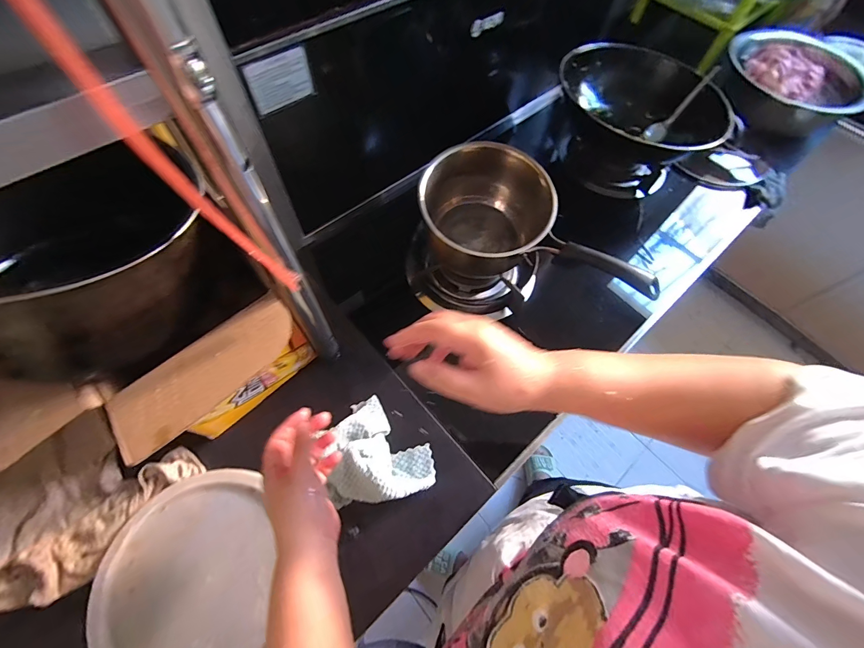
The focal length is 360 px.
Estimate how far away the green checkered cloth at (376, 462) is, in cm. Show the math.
Edges: (376, 395), (376, 504)
Actual size ~ 14.5 cm
Size in pixels = 504 - 395 = 109 px
Depth = focal length * actual size / size in pixels = 360 * 14.5 / 109 = 47.9 cm
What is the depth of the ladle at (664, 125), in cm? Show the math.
Edges: (642, 138), (720, 67)
Actual size ~ 21.5 cm
Size in pixels = sqrt((720 - 642)**2 + (138 - 67)**2) = 105 px
Depth = focal length * actual size / size in pixels = 360 * 21.5 / 105 = 73.7 cm
